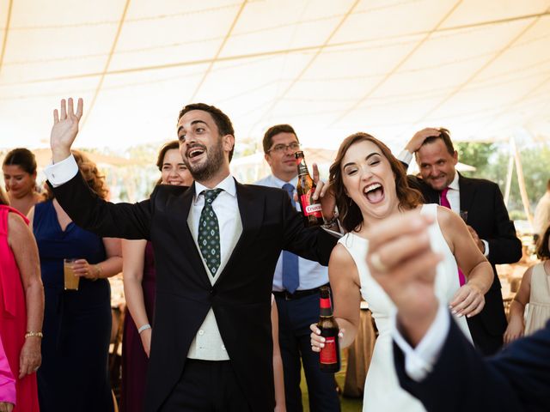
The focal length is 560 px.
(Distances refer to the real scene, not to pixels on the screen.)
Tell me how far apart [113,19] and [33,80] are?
57.9 inches

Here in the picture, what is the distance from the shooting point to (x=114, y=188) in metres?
29.7

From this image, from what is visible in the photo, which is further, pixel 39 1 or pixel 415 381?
pixel 39 1

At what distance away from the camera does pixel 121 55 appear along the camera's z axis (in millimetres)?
5188

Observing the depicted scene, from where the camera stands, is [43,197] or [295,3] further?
[295,3]

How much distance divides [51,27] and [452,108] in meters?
6.85

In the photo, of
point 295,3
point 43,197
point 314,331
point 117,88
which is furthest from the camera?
point 117,88

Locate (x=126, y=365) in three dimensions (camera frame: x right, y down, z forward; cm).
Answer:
(-82, 89, 313)

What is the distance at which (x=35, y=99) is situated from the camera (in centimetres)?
604

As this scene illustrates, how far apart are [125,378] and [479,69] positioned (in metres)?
6.34

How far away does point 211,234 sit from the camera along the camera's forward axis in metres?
2.26

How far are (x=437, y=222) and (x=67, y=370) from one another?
2347 millimetres

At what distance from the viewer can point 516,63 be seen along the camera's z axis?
764 centimetres

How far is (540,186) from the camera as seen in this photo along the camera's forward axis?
1319 inches

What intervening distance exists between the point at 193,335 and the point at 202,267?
0.83 ft

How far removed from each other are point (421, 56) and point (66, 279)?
17.3ft

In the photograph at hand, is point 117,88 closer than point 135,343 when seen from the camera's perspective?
No

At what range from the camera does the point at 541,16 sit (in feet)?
20.2

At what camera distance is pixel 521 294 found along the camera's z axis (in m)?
3.19

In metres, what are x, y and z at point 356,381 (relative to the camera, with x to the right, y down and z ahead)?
(0.67, 1.46, 4.68)

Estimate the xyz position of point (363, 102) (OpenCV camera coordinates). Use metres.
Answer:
(1.32, -1.55, 8.45)

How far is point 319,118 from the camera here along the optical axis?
912 cm

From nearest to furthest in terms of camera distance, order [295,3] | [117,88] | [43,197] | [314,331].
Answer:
[314,331] → [43,197] → [295,3] → [117,88]
